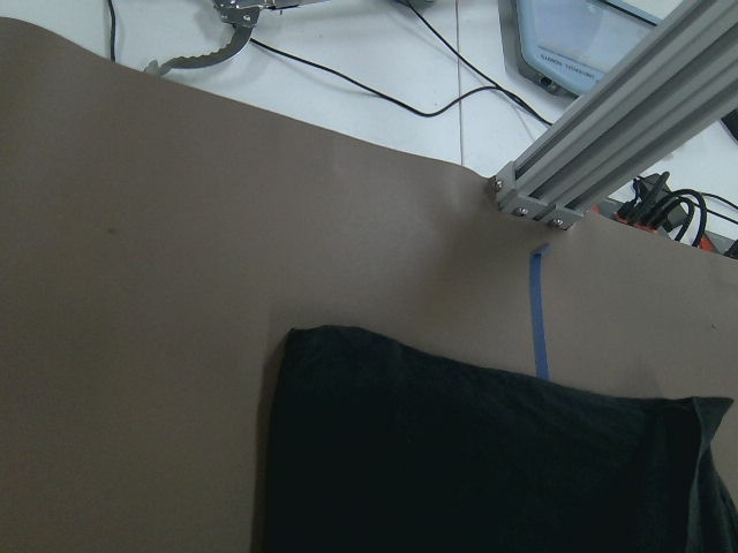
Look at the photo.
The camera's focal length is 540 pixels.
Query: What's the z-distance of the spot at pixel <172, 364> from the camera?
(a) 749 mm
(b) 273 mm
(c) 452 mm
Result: b
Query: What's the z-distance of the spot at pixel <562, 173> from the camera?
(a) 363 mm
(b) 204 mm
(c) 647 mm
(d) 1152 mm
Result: a
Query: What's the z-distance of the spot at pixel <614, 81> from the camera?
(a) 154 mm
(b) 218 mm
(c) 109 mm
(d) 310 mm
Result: d
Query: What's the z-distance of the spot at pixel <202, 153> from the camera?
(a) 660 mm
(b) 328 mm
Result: b
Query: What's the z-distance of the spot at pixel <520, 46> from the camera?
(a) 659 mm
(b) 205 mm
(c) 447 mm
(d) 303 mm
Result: a
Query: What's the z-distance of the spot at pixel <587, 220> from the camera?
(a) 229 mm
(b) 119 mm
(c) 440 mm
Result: c
